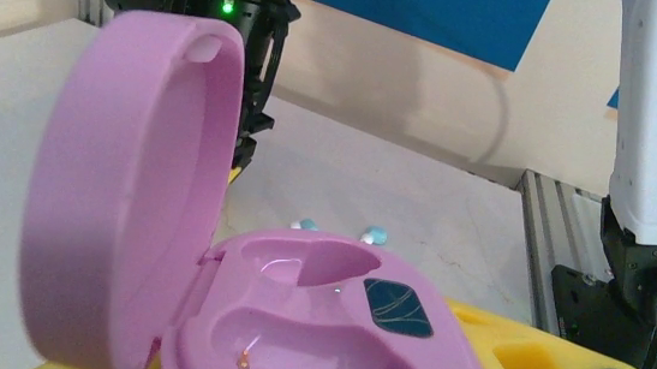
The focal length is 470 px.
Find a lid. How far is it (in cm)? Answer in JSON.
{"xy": [131, 173], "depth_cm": 5.4}
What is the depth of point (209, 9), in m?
0.328
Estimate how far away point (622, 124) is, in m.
0.317
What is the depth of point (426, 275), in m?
0.440
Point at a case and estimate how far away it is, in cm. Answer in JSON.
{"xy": [284, 332], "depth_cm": 6.4}
